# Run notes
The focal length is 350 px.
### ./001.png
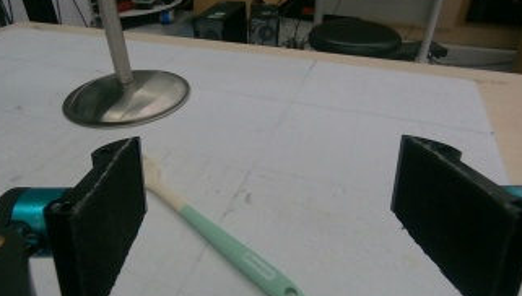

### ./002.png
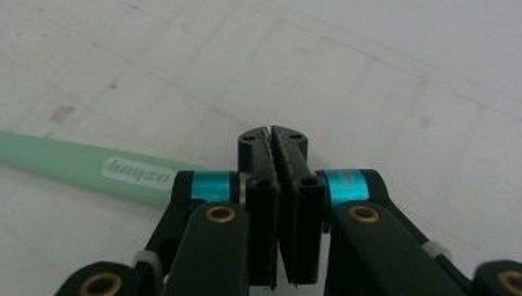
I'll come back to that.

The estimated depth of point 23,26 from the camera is 0.14 m.
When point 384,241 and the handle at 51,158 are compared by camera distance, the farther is the handle at 51,158.
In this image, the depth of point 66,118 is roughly 0.12 m.
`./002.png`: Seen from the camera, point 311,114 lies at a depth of 0.12 m.
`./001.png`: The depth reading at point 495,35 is 2.26 m.
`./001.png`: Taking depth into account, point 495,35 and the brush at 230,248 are 2.60 m apart.
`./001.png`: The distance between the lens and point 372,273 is 0.22 m.
